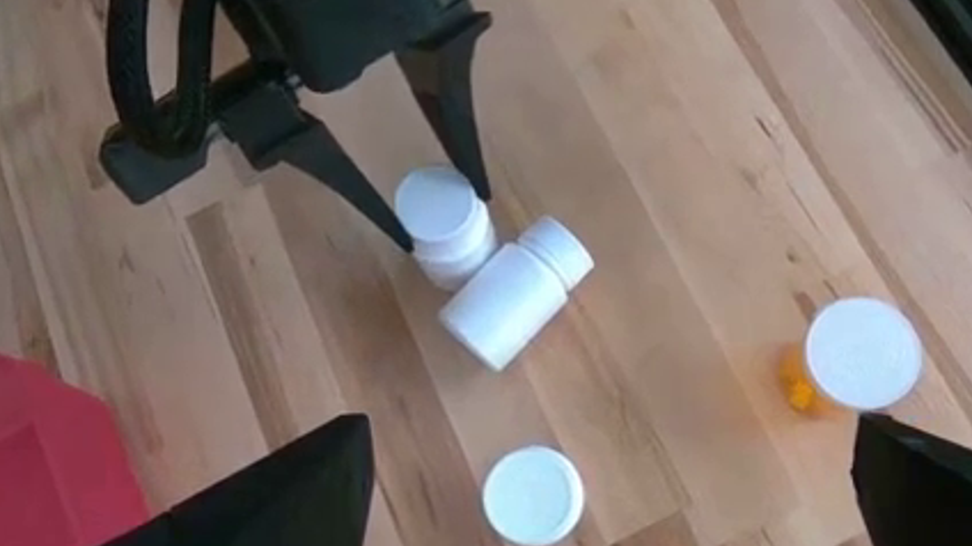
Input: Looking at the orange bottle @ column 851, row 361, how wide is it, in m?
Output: 0.044
